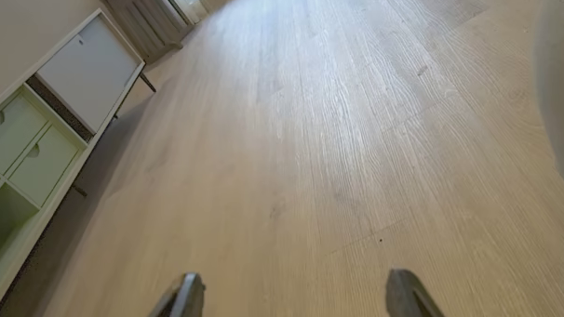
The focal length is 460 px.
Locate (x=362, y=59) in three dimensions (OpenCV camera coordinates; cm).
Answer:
(24.6, -29.9, 143.7)

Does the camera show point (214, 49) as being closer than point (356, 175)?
No

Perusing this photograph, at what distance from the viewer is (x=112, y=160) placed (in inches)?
89.93

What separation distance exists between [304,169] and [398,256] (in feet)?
1.45

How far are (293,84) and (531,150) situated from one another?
0.97m

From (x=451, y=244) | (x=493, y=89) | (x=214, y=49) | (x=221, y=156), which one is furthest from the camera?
(x=214, y=49)

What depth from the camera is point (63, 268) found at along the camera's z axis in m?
1.62

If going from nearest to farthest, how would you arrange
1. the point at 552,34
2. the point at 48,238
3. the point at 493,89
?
the point at 552,34 → the point at 493,89 → the point at 48,238

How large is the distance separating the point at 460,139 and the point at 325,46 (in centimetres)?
93.5

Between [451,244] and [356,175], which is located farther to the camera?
[356,175]

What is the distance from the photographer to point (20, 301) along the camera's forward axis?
64.58 inches

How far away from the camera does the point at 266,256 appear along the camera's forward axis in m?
0.96

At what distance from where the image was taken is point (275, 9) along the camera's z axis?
8.518ft

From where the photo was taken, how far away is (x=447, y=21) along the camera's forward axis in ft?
4.22

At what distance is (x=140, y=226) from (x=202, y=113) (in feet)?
2.10

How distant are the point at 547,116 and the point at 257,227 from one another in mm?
726

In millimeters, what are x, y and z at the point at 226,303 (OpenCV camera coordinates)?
(-113, 300, 922)

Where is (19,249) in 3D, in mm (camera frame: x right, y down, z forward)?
(-831, 290, 1439)

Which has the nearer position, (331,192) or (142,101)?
(331,192)

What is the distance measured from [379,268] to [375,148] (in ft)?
1.16

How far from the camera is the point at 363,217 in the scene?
2.866ft

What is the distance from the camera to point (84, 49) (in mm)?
2291

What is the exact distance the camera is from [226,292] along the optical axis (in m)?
0.95
